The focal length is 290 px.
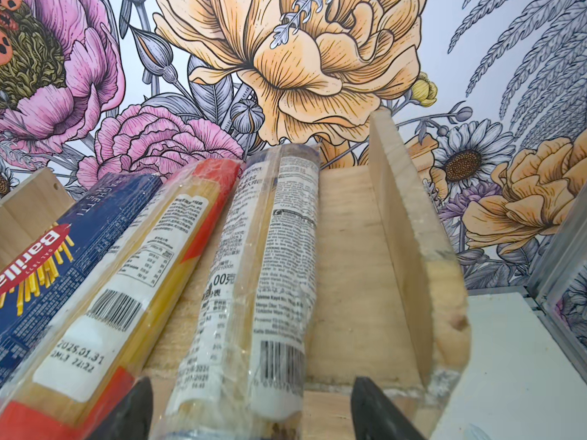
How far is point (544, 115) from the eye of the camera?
470 mm

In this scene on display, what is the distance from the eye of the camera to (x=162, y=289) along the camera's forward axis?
18.9 centimetres

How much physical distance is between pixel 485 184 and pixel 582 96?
0.479 feet

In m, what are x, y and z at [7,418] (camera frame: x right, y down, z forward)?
(-0.141, 0.091, 0.118)

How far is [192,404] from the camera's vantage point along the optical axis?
0.389 feet

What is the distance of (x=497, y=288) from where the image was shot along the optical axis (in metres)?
0.692

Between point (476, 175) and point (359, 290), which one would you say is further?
point (476, 175)

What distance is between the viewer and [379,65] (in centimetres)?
41.4

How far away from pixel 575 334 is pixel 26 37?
1051 millimetres

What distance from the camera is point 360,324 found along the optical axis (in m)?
0.180

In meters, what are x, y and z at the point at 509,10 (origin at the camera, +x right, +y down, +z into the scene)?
(0.250, -0.232, 0.390)

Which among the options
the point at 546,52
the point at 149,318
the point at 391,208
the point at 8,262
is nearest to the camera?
the point at 149,318

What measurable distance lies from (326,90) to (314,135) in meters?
0.064

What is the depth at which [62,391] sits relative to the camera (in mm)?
128

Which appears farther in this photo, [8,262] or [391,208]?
[8,262]

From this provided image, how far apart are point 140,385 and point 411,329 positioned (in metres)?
0.142

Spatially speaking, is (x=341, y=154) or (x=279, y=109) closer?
(x=279, y=109)

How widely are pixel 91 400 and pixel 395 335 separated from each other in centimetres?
17.0

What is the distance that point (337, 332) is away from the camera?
6.98 inches

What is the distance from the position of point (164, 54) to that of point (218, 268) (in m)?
0.346

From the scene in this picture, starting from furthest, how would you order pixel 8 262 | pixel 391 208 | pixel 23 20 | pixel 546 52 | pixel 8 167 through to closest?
pixel 8 167 > pixel 546 52 > pixel 23 20 > pixel 8 262 > pixel 391 208

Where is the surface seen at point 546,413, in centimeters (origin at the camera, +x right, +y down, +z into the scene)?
(39.7, 28.9, 50.7)

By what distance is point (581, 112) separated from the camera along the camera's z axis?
471 millimetres
